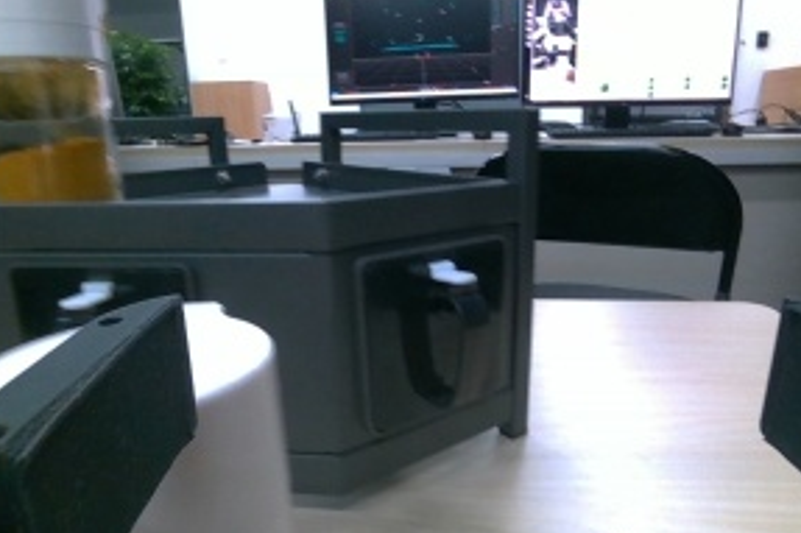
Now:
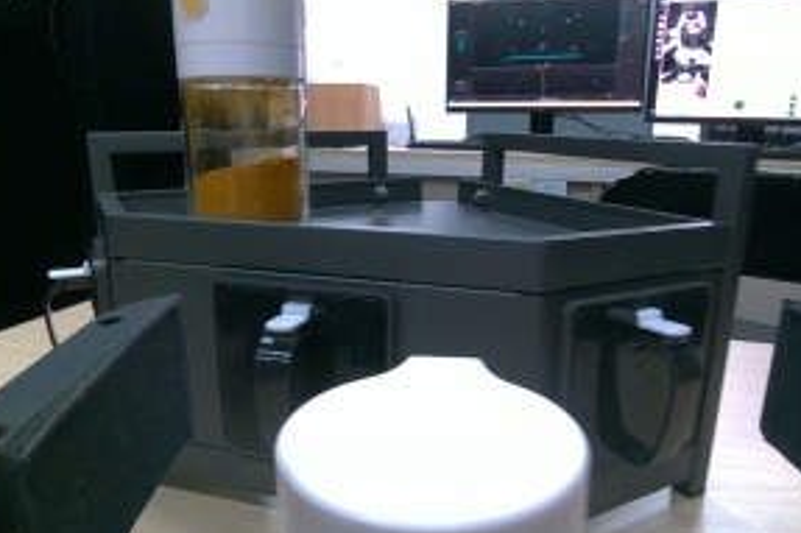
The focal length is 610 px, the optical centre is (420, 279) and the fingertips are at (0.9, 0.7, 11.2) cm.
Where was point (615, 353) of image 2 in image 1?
[423, 308]
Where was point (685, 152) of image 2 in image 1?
[490, 119]
